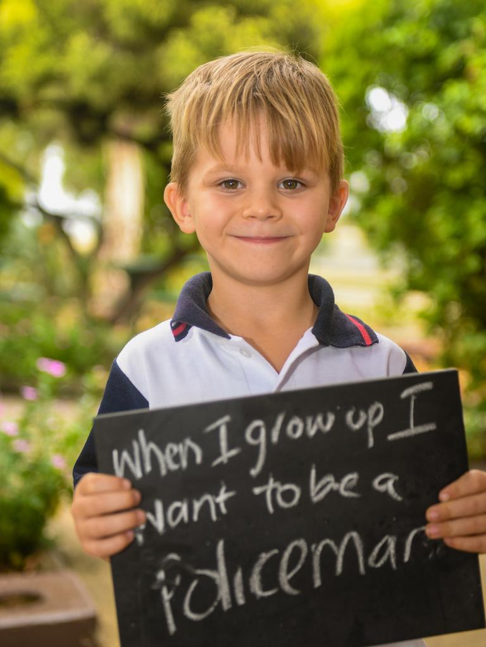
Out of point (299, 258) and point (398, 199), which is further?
point (398, 199)

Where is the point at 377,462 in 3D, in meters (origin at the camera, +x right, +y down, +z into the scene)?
(0.21, 0.22, 1.32)

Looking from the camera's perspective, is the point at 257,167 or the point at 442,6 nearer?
the point at 257,167

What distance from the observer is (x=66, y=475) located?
16.3 ft

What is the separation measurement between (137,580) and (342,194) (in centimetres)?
78

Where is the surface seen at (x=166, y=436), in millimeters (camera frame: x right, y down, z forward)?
(-111, 165, 1248)

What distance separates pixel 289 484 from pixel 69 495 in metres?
3.60

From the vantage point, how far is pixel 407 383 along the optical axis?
4.30 ft

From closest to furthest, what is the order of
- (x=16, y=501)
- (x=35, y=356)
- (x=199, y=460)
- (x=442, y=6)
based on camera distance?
(x=199, y=460) < (x=16, y=501) < (x=442, y=6) < (x=35, y=356)

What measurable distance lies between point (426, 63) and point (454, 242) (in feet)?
4.08

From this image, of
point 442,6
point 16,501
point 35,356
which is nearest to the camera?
point 16,501

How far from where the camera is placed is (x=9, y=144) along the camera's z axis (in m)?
15.4

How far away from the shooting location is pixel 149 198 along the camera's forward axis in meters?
14.3

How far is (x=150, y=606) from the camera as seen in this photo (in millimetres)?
1250

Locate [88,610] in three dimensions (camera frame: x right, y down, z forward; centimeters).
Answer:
(-55, 103, 308)

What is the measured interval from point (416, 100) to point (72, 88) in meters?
6.13

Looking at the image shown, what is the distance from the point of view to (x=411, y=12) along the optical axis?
18.7 feet

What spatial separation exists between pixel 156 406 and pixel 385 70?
519 cm

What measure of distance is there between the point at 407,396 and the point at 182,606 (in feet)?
1.51

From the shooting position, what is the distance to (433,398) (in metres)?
1.33

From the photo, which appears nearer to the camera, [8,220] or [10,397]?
[10,397]

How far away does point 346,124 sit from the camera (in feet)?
21.1

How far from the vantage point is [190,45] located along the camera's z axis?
9.70 meters
